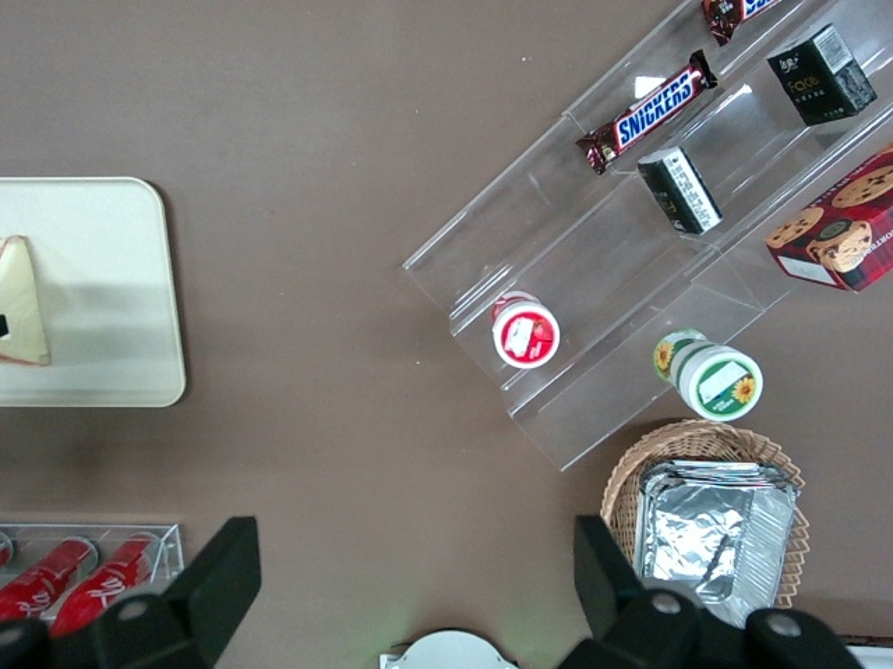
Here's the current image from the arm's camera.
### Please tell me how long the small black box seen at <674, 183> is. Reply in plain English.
The span of the small black box seen at <674, 183> along its longest direction is 0.072 meters.

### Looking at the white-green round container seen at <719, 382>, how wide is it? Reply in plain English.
The white-green round container seen at <719, 382> has a width of 0.047 meters.

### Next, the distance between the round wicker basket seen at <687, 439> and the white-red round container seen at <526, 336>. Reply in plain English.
From the round wicker basket seen at <687, 439> to the white-red round container seen at <526, 336> it is 0.316 meters.

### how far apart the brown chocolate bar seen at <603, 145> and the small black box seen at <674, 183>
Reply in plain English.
The distance separating the brown chocolate bar seen at <603, 145> and the small black box seen at <674, 183> is roughly 0.091 meters.

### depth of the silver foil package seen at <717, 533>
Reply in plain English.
From the viewpoint of this photo, the silver foil package seen at <717, 533> is 0.582 meters away.

